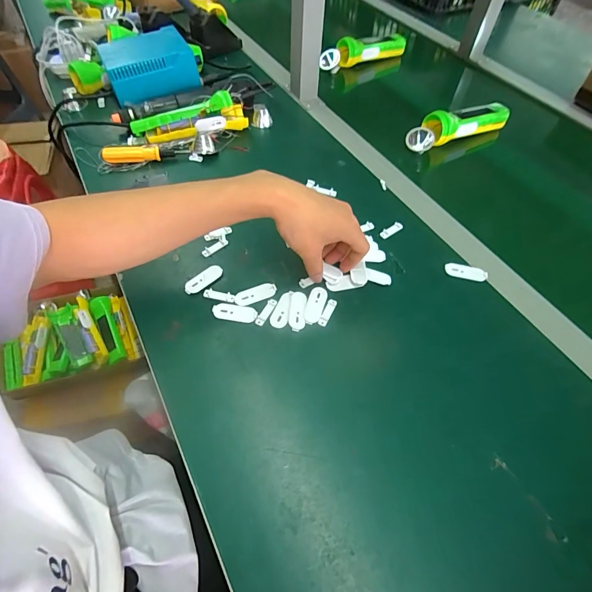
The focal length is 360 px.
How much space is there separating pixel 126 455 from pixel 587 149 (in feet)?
3.331

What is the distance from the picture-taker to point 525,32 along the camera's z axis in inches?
40.45

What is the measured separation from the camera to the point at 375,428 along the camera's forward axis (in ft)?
1.123

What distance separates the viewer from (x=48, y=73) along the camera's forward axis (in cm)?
70.5

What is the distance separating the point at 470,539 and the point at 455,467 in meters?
0.054

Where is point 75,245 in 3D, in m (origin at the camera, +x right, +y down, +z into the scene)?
(-0.200, -0.046, 0.325)

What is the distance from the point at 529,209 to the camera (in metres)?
0.601

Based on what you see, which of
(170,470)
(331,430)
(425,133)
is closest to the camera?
(331,430)

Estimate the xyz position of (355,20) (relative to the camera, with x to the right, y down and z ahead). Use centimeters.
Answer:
(22.4, -103.5, 134.8)

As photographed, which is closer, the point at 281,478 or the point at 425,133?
the point at 281,478

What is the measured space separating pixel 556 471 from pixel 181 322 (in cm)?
39.2

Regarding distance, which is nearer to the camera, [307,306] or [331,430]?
[331,430]

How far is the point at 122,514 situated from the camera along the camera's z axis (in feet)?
1.235

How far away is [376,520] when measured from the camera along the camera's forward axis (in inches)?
11.91

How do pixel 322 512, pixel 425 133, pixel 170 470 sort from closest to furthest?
pixel 322 512 → pixel 170 470 → pixel 425 133

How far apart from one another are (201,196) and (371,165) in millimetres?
336

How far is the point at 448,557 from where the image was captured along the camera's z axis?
29.1 centimetres

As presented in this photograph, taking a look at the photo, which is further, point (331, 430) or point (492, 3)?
point (492, 3)

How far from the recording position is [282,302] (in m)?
0.417

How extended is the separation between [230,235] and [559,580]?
46.8 cm

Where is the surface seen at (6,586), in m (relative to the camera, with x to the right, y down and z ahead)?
(-0.160, 0.161, 0.199)

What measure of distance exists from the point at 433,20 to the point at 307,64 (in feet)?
1.957

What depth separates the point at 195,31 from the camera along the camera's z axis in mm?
779
